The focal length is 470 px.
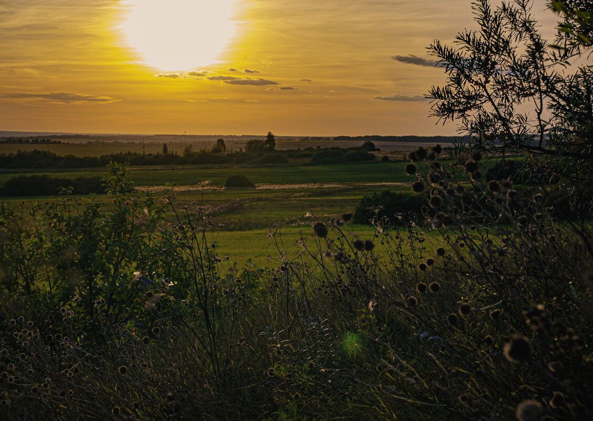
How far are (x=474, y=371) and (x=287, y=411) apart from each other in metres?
1.41

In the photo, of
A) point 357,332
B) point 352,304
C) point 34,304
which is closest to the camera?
point 357,332

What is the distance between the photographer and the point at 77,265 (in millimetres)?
7691

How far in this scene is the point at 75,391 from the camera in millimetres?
4262

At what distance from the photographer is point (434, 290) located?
2.38 metres

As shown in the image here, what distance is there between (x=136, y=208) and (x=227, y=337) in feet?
13.3

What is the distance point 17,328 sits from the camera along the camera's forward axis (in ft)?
21.1

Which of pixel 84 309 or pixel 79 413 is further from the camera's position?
pixel 84 309

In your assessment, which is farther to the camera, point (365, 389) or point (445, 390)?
point (365, 389)

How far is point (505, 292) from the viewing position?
3.26m

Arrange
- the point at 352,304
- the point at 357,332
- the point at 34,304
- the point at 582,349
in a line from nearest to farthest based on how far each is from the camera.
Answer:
the point at 582,349 → the point at 357,332 → the point at 352,304 → the point at 34,304

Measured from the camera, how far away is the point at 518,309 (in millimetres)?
3045

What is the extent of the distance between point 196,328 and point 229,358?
5.31 ft

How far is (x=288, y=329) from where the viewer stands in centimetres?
394

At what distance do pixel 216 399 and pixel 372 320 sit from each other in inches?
55.2

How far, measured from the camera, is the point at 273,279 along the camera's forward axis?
20.7ft

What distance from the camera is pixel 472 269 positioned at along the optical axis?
3523 millimetres

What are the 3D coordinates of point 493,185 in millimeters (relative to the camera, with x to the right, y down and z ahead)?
(1062, -133, 2529)

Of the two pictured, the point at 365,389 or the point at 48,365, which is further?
the point at 48,365

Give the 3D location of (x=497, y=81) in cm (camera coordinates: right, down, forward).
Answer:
(196, -126, 457)

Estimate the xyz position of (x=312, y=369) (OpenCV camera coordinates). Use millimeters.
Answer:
(124, 1208, 3574)

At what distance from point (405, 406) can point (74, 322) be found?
601 centimetres

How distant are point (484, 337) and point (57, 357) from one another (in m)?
4.04
